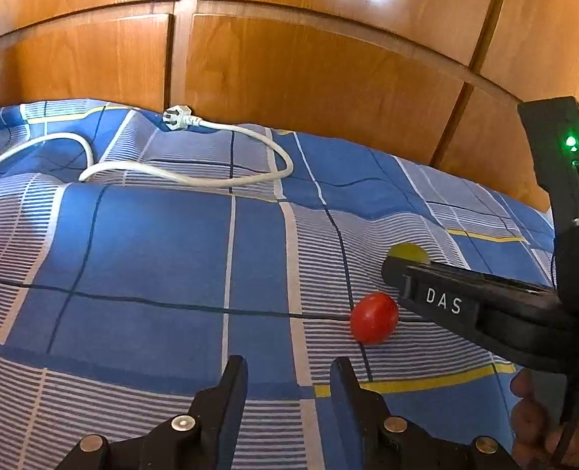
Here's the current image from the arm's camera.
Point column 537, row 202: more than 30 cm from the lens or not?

Yep.

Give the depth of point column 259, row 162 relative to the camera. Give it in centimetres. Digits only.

28.7

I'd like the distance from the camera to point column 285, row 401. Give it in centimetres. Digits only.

12.8

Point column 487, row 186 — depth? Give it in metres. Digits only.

0.467

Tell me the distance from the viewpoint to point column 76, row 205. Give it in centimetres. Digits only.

17.8

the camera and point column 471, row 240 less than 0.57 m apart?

Yep.

